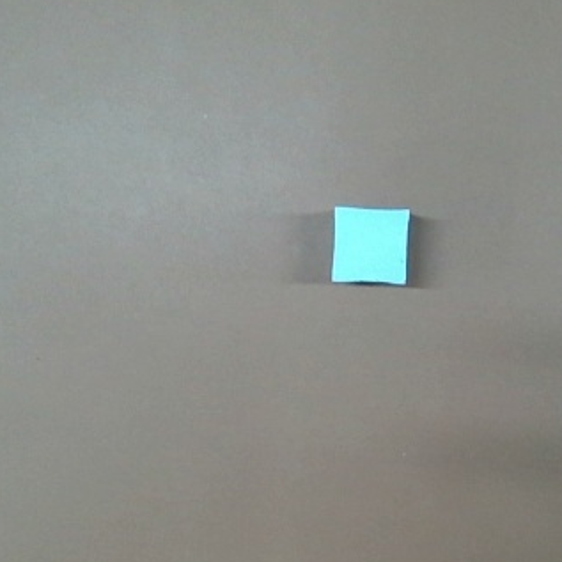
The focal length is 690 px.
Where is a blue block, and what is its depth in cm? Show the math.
Location: (373, 247)
Endpoints: (334, 244), (408, 247)
Span in the image = √((408 − 334)² + (247 − 244)²) = 74 px
True span ≈ 5.9 cm
Distance from the camera = focal length × true span ÷ span in the image = 690 × 5.9 ÷ 74 = 55.0 cm
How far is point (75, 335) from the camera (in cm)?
63.7
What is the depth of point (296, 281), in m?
0.616
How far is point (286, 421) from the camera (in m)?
0.642
